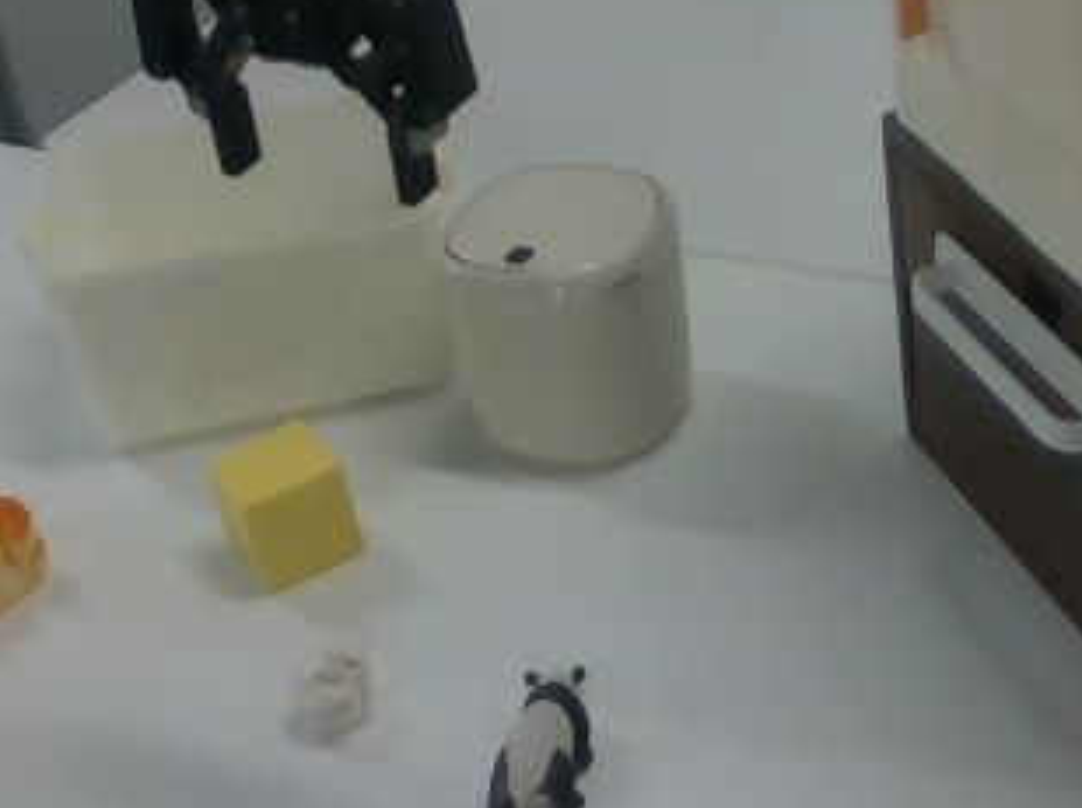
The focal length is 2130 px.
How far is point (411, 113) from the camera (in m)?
0.863
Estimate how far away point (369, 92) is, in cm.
86.2
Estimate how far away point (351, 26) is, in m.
0.851
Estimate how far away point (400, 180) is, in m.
0.883
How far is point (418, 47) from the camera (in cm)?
83.7
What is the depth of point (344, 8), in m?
0.844
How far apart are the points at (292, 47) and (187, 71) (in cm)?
6.6
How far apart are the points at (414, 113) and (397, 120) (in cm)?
0.8
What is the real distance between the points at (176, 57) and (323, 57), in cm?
9.0
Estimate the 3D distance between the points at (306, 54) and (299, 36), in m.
0.016
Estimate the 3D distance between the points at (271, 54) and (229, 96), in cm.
4.8
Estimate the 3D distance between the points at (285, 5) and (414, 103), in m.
0.064
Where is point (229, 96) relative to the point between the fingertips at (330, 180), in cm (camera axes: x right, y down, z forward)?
-4.3, -3.6, -0.2
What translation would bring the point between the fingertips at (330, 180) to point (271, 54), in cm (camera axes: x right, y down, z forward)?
-1.8, -4.8, -4.1
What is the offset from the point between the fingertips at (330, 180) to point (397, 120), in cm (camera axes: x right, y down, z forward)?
3.6, -1.9, -5.4
